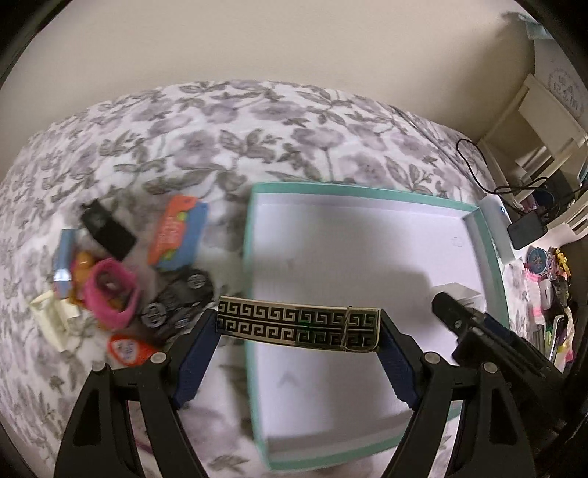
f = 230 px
In this picture, how far from the camera is the surface at (117, 359)? Answer in mm. Answer: 125 mm.
What's the as-the-crow-flies distance from the surface at (182, 167) to the surface at (117, 359)? Answer in mm. Answer: 202 mm.
What is the true 3D distance from the surface at (370, 223) to the surface at (203, 118)? Answer in mm. Answer: 257 mm.
